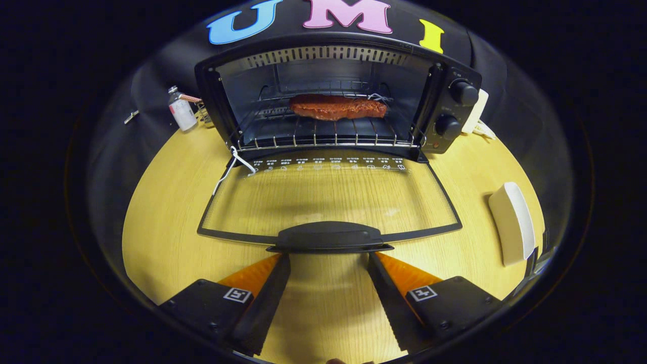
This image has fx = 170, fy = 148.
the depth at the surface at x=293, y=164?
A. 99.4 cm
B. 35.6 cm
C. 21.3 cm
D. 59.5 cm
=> C
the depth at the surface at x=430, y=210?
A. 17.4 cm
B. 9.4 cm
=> A
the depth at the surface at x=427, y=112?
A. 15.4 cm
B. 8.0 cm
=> A
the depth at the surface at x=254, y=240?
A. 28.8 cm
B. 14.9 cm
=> B
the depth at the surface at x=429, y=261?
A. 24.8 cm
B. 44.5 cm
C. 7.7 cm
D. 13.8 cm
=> D
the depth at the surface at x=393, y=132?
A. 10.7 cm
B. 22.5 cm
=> B
